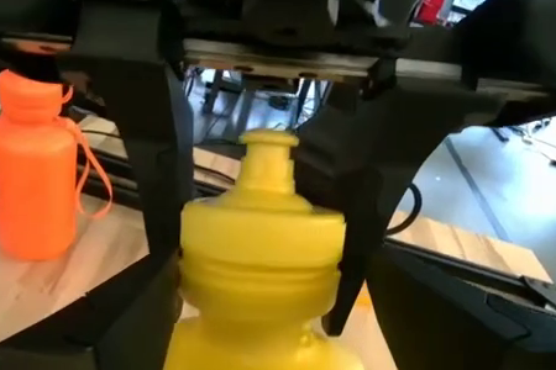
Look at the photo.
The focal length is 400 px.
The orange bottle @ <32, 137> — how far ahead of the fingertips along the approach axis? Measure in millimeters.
227
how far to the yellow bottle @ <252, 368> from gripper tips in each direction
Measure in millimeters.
8 left, 18 down, 19 back
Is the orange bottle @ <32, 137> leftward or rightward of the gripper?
left
